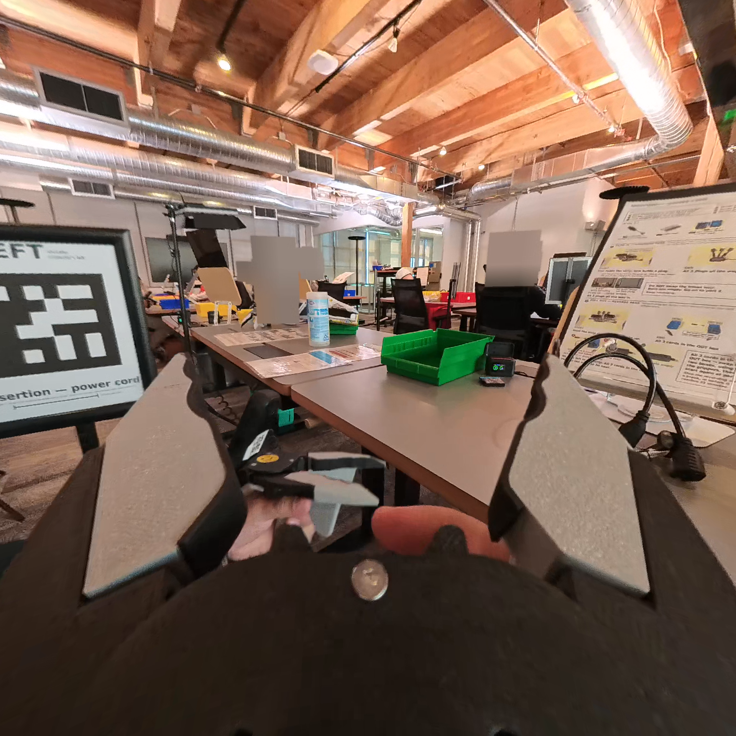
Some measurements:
What's the range from the camera to the point at x=375, y=34? Write numbers in words.
Three hundred seventeen centimetres

Need depth of the point at x=691, y=280 from the camera. Write numbers in words.
Fifty-five centimetres

What's the range from the camera to the point at x=45, y=326? Write numbers in words.
Forty-seven centimetres

What's the range from the camera to the point at x=131, y=390? Write numbers in words.
Fifty-four centimetres

What's the 3D distance the point at x=131, y=390 to the point at x=190, y=60? Write numbers in words.
Four hundred ninety-three centimetres

How far away does the point at x=190, y=60 sit from the point where this was shot? Write numbers in words.
Three hundred fifty-four centimetres

Given the point at x=88, y=296 and the point at x=701, y=224, return the one farther from the camera.
The point at x=701, y=224

